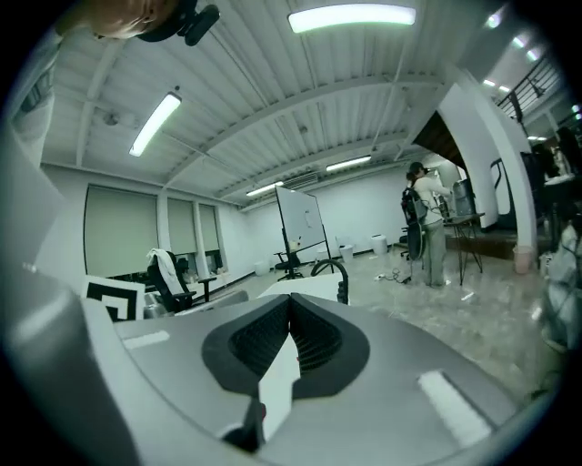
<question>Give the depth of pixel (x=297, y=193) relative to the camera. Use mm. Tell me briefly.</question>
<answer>Pixel (x=297, y=193) appears at a camera distance of 2126 mm.</answer>
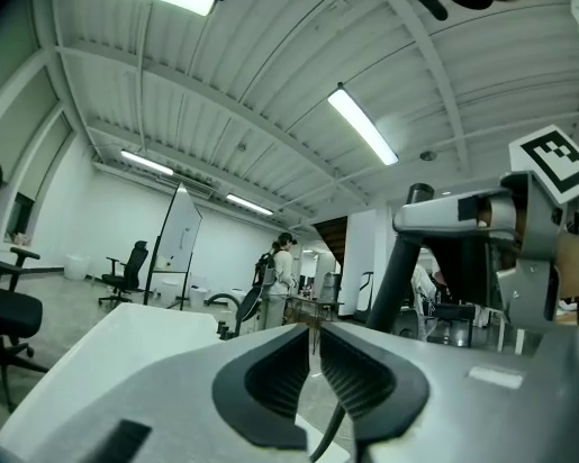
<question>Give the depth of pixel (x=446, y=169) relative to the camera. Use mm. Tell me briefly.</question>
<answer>Pixel (x=446, y=169) appears at a camera distance of 1964 mm.</answer>
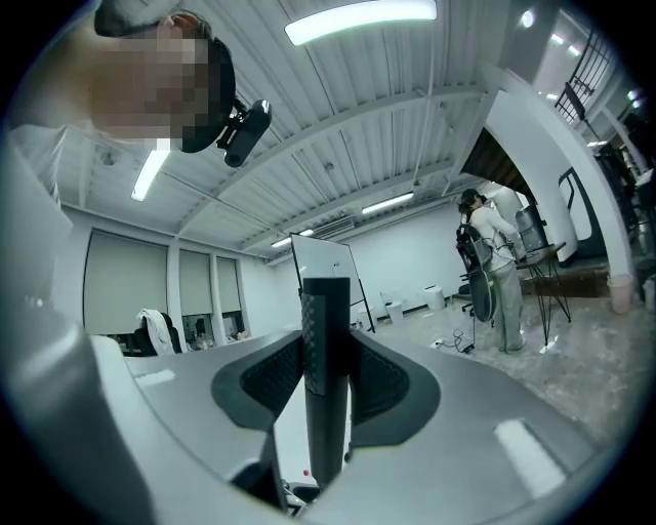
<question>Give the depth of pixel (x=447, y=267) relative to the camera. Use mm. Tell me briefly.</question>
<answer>Pixel (x=447, y=267) appears at a camera distance of 3511 mm.</answer>
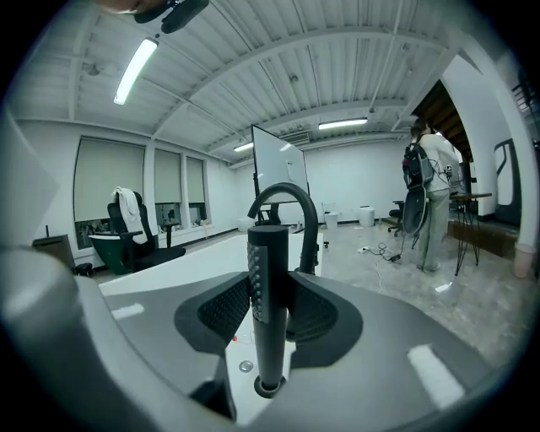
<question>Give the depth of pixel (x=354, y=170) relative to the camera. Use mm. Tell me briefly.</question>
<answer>Pixel (x=354, y=170) appears at a camera distance of 3404 mm.</answer>
